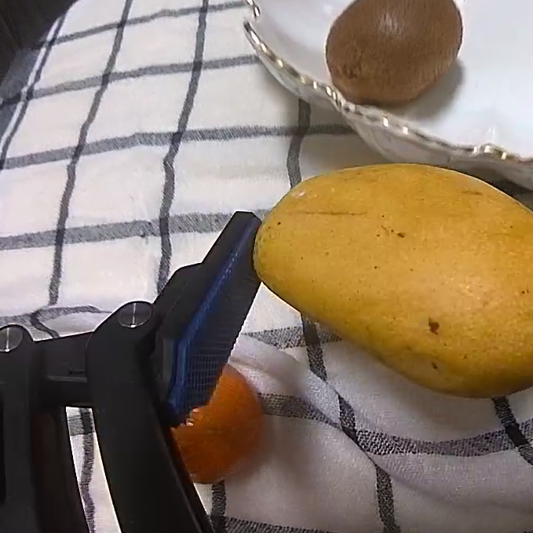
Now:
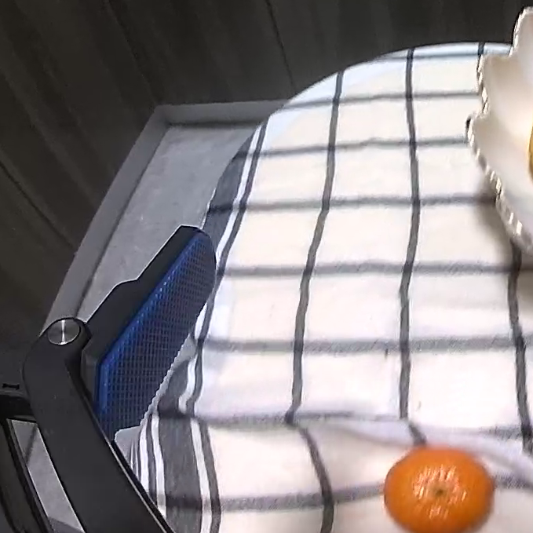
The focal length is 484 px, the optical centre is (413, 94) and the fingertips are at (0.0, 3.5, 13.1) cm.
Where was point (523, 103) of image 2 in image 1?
out of view
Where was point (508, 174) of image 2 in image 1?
[284, 17]
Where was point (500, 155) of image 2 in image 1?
out of view
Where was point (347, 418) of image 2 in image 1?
[85, 311]
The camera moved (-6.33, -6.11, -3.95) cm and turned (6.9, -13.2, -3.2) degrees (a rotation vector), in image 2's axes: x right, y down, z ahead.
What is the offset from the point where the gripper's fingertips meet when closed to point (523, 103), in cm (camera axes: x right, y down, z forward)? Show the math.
In image 1: out of view, so can't triangulate
Depth by eye ~ 33.0 cm
Right of the camera = (x - centre x) * depth / focal length = (523 - 413) * 33.0 / 484 = 7.5 cm
Down from the camera = (y - centre y) * depth / focal length = (103 - 94) * 33.0 / 484 = 0.6 cm
Offset = (right, down, depth) - fingertips = (7.5, 0.6, 33.0) - (0.0, 3.5, 13.1) = (7.5, -2.9, 19.9) cm
Between the fingers? no
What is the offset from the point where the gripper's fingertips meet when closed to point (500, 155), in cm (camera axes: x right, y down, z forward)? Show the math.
In image 1: out of view, so can't triangulate
Depth by eye ~ 28.1 cm
Right of the camera = (x - centre x) * depth / focal length = (500 - 413) * 28.1 / 484 = 5.1 cm
Down from the camera = (y - centre y) * depth / focal length = (155 - 94) * 28.1 / 484 = 3.5 cm
Offset = (right, down, depth) - fingertips = (5.1, 3.5, 28.1) - (0.0, 3.5, 13.1) = (5.1, 0.0, 15.0) cm
Between the fingers? no
